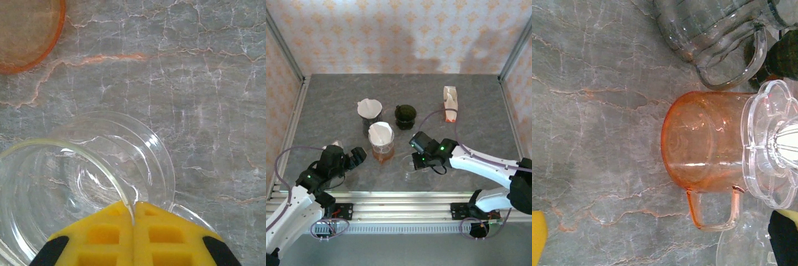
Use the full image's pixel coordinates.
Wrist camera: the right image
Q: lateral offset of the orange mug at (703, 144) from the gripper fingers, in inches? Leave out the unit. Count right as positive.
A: 1.4
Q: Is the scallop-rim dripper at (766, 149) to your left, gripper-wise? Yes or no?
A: No
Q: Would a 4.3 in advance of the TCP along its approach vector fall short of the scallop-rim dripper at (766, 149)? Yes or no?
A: No
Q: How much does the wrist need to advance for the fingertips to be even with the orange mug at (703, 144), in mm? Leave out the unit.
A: 91
